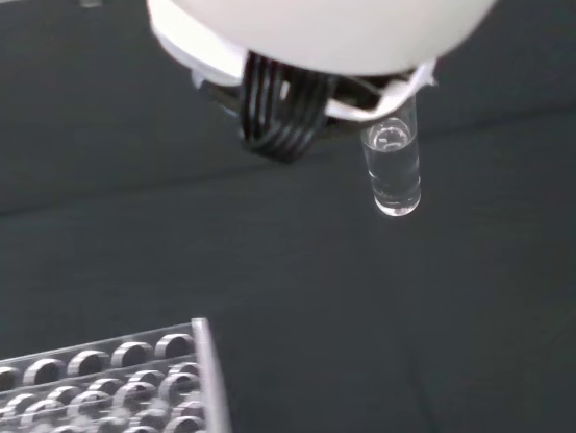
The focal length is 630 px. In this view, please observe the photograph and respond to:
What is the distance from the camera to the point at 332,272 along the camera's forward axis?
46.6 centimetres

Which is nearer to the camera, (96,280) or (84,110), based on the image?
(96,280)

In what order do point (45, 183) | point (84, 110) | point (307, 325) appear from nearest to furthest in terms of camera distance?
point (307, 325)
point (45, 183)
point (84, 110)

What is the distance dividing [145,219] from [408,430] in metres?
0.255

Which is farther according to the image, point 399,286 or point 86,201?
point 86,201

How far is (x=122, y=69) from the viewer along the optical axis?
63.4 centimetres

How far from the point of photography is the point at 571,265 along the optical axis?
46.2 centimetres

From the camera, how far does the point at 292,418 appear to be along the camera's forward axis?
39.6 centimetres

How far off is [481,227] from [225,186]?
20.5 centimetres

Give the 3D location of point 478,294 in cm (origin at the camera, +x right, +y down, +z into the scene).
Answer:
(13.3, 5.5, 44.8)

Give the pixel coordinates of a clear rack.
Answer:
(88, 404)

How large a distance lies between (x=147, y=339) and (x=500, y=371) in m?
0.225

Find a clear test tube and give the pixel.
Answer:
[394,171]

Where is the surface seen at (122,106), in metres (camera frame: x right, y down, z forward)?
(-0.155, -0.103, 0.596)

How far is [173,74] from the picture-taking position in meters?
0.624

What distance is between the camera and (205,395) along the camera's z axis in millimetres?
345

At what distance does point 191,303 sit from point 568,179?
0.312 m

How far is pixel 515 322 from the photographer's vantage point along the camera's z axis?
43.3 cm

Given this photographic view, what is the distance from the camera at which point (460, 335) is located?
0.429 metres
